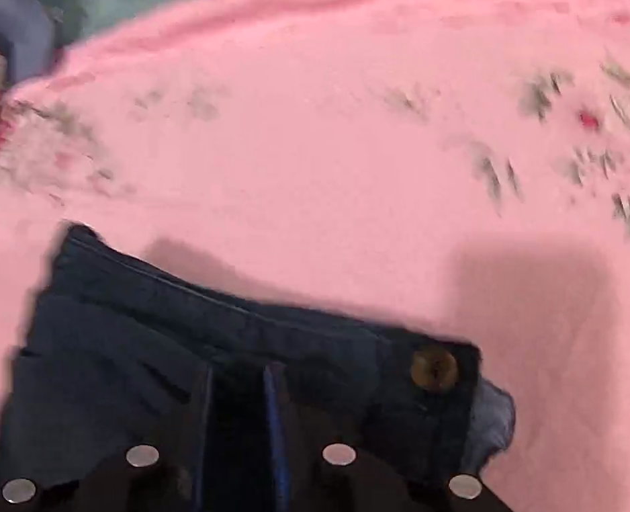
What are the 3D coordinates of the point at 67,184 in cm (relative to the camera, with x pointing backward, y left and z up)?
(-31.5, 21.5, 6.6)

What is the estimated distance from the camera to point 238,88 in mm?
322

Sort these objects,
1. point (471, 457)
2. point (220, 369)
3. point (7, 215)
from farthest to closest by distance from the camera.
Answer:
1. point (7, 215)
2. point (220, 369)
3. point (471, 457)

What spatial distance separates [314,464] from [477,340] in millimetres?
133

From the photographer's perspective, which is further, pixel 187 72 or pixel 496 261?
pixel 187 72

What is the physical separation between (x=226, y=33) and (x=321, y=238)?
0.851 feet

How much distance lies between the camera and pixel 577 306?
0.18 meters

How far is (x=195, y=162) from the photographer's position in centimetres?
28.8

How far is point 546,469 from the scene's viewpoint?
0.14 meters

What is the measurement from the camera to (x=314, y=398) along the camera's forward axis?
5.27 inches

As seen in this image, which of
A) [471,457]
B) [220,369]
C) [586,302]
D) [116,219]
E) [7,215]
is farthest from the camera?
[7,215]

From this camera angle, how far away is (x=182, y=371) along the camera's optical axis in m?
0.15

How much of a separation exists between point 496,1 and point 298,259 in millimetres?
314

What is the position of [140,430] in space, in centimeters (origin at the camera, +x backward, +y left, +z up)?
(-13.6, 6.4, -6.6)

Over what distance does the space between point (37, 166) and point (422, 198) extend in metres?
0.36

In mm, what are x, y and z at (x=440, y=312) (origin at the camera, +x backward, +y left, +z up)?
(-195, -62, -27)

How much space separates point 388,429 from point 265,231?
0.15 m

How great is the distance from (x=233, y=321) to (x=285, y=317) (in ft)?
0.07

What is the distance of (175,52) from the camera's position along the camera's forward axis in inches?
14.74

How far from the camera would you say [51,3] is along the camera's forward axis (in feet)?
1.39

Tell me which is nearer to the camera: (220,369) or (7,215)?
(220,369)

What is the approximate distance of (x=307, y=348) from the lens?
14.5 cm

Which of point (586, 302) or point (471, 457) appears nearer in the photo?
point (471, 457)
